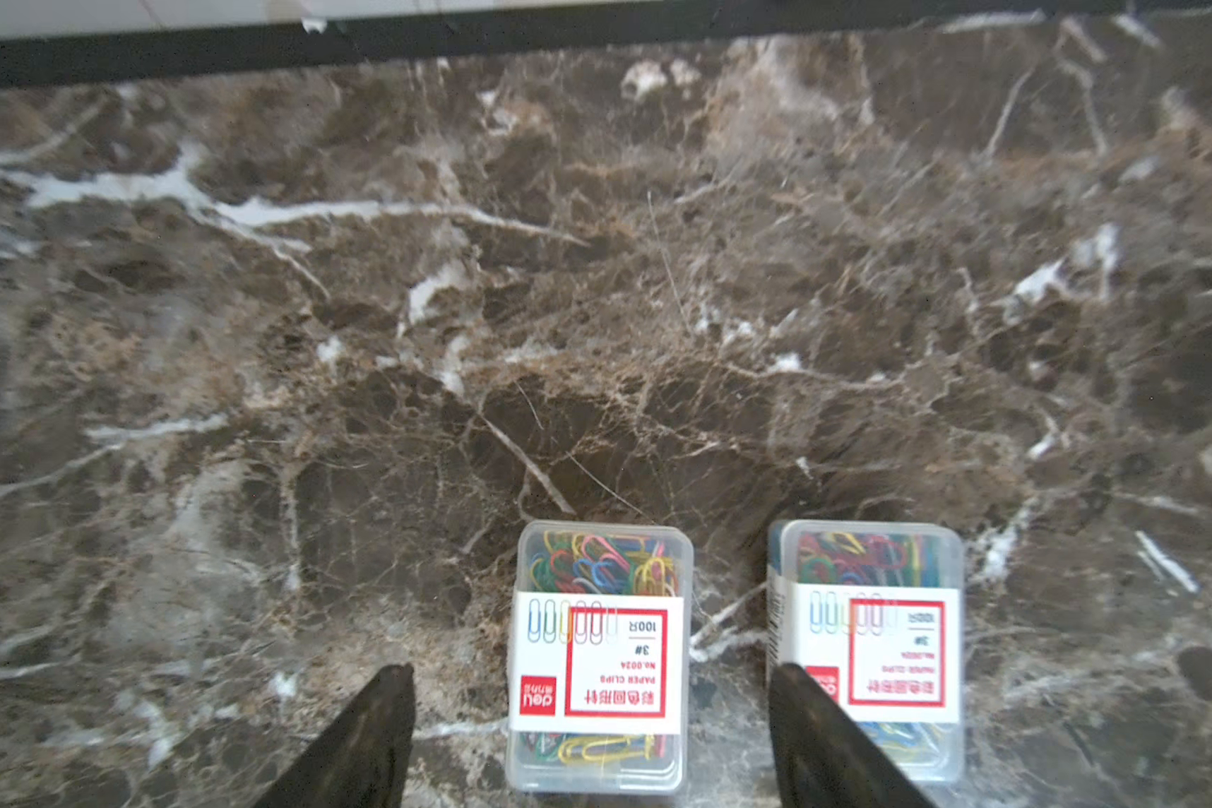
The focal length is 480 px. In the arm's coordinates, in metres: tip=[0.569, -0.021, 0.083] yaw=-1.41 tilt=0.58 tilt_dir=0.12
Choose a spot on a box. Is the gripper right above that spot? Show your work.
Box: pixel (606, 578)
Going straight down, the gripper lands at: (587, 630)
Error right in the picture ≈ 0.006 m
Error up in the picture ≈ 0.013 m
Picture right, in the arm's axes = (cos(yaw), sin(yaw)) = (cos(-1.41), sin(-1.41)) = (0.160, -0.987)
Picture up, in the arm's axes = (-sin(yaw), cos(yaw)) = (0.987, 0.160)
Move = error right * picture right + error up * picture up = 0.006 * (0.160, -0.987) + 0.013 * (0.987, 0.160) = (0.014, -0.004) m
Goal = tip + move = (0.569, -0.021) + (0.014, -0.004) = (0.583, -0.025) m
Distance to move = sqrt(0.014^2 + (-0.004)^2) = 0.015 m
Lined up (within 0.02 m)? 0.015 < 0.02, so yes
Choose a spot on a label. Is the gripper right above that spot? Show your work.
Label: pixel (597, 648)
Going straight down, the gripper lands at: (587, 630)
Error right in the picture ≈ 0.003 m
Error up in the picture ≈ -0.005 m
Picture right, in the arm's axes = (cos(yaw), sin(yaw)) = (cos(-1.41), sin(-1.41)) = (0.160, -0.987)
Picture up, in the arm's axes = (-sin(yaw), cos(yaw)) = (0.987, 0.160)
Move = error right * picture right + error up * picture up = 0.003 * (0.160, -0.987) + (-0.005) * (0.987, 0.160) = (-0.004, -0.004) m
Goal = tip + move = (0.569, -0.021) + (-0.004, -0.004) = (0.565, -0.025) m
Distance to move = sqrt((-0.004)^2 + (-0.004)^2) = 0.006 m
Lined up (within 0.02 m)? 0.006 < 0.02, so yes
